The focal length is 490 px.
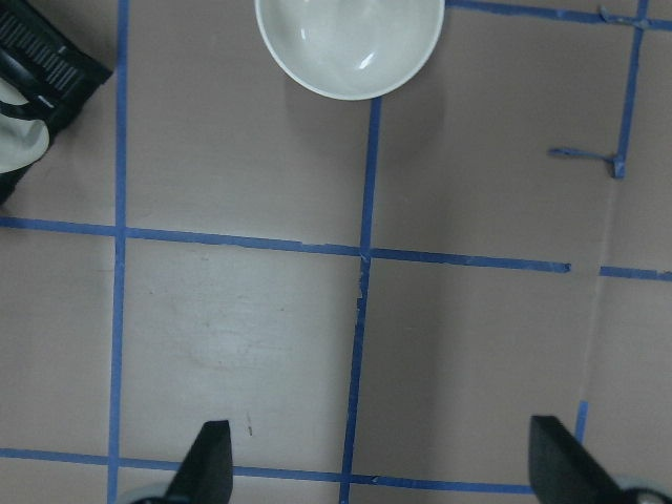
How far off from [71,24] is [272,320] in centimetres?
33.7

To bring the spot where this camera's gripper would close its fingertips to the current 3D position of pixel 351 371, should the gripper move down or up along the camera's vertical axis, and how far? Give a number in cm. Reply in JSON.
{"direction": "down", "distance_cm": 6.5}

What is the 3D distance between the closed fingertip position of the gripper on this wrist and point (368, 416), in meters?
0.364

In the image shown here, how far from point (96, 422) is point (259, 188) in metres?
0.294

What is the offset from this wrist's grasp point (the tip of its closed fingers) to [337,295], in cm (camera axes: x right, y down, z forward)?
(-1.5, -1.4, 32.9)

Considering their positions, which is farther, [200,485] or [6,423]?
[6,423]

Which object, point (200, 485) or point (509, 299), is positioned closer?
point (200, 485)

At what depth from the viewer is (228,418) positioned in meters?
0.502

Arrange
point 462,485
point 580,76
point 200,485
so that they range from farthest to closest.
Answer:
point 462,485, point 580,76, point 200,485

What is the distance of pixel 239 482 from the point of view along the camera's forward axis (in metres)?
0.511

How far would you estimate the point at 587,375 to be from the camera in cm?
50.7

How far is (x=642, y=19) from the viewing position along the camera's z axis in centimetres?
46.5

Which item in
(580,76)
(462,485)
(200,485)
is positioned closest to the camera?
(200,485)

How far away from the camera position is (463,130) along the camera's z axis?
1.555 feet

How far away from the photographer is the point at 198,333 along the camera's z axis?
490mm

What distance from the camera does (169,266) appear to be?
0.481 m

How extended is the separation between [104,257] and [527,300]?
425 mm

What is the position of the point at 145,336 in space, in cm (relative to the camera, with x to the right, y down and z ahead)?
(-19.6, 8.6, 48.8)

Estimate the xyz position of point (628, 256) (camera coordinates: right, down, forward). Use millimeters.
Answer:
(292, 6, 492)

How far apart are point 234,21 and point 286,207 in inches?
7.08

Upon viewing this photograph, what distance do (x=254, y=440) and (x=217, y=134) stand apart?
12.31 inches

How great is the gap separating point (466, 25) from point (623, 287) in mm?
305

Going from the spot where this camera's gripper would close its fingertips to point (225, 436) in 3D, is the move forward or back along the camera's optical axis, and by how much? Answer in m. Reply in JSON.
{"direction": "back", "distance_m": 0.023}

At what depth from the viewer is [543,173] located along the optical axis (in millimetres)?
480

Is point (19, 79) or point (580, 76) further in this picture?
point (580, 76)

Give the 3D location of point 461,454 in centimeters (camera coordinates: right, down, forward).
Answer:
(12.8, 21.5, 51.4)

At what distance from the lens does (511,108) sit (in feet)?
1.551
